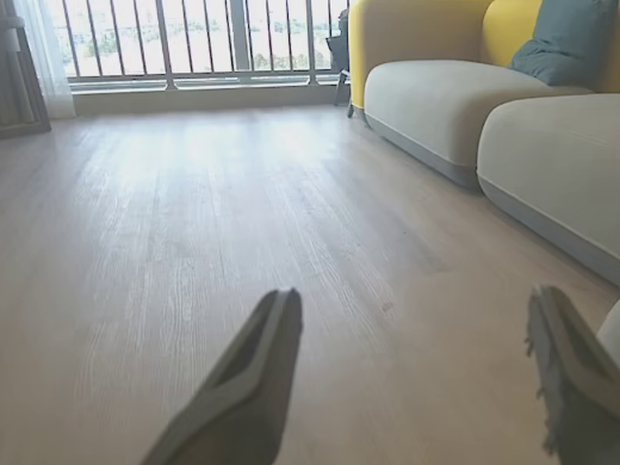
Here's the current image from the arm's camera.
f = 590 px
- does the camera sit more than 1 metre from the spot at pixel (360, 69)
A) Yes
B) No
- A
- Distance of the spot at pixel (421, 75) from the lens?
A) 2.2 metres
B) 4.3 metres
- A
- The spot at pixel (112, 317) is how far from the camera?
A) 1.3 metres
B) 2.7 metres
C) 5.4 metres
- A
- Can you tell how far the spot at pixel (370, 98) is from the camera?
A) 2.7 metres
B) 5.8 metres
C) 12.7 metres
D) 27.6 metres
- A
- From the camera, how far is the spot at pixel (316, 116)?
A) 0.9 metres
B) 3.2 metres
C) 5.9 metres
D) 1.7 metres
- B
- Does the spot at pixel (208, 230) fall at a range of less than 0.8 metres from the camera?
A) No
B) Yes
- A
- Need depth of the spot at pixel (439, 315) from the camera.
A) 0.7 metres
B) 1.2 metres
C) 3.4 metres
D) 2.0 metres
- B
